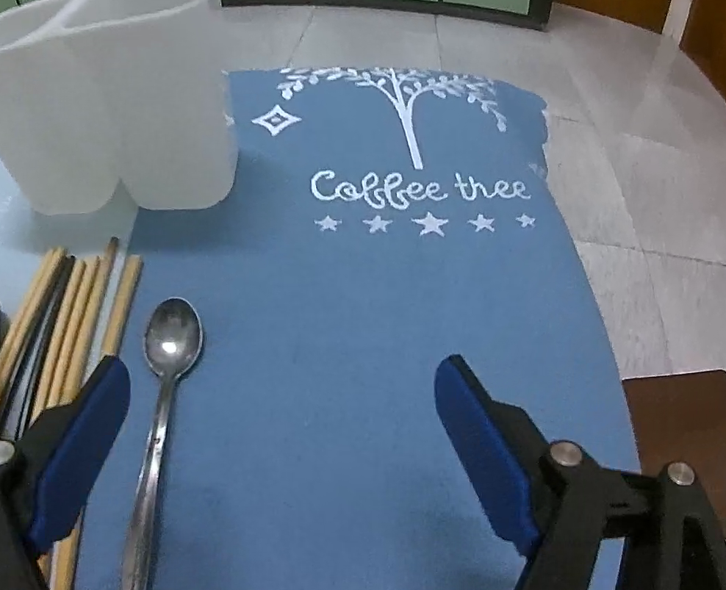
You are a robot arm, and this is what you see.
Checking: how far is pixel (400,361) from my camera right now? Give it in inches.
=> 7.9 in
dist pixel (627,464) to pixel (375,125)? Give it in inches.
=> 10.1 in
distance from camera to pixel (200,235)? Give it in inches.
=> 9.1 in
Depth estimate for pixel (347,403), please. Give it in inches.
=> 7.4 in
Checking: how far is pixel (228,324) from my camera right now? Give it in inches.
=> 8.0 in
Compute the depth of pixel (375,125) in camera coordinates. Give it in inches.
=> 11.5 in
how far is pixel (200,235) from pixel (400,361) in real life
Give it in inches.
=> 5.0 in
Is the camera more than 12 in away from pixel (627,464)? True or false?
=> False
